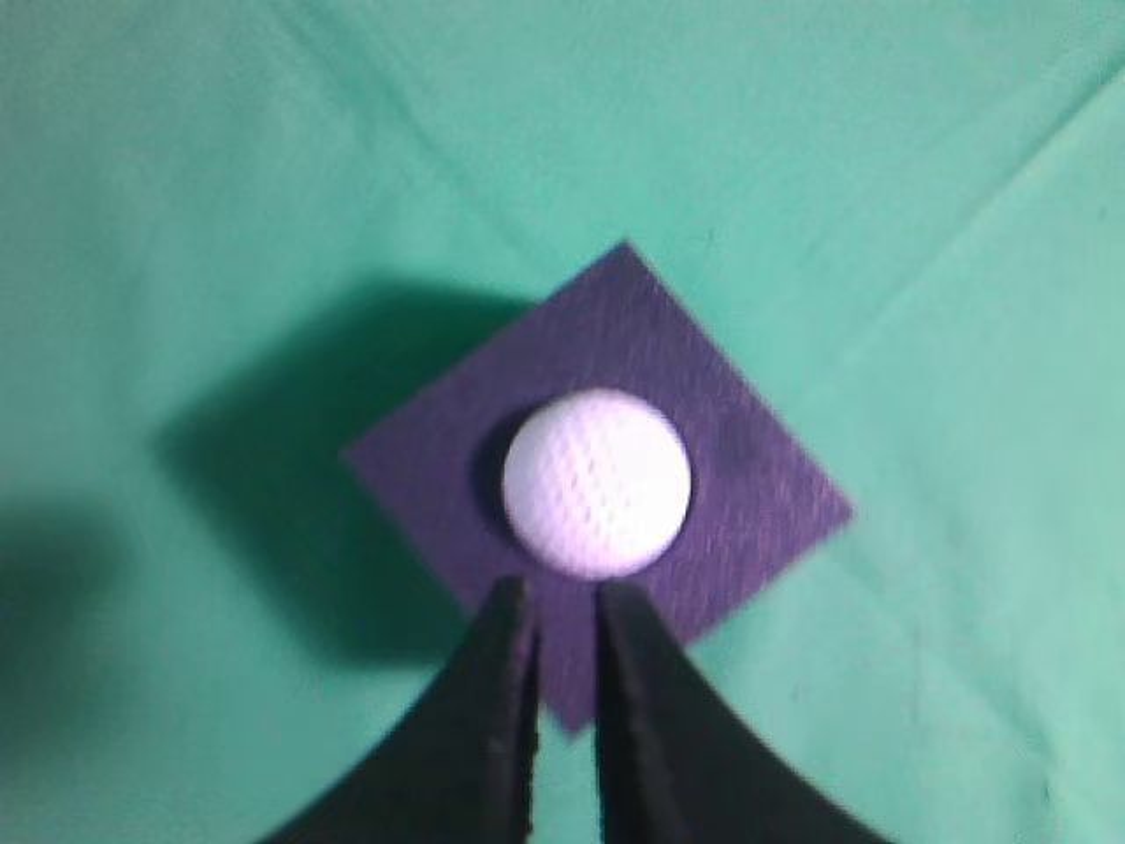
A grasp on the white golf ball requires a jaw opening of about 4.0 centimetres.
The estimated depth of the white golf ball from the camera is 17.5 centimetres.
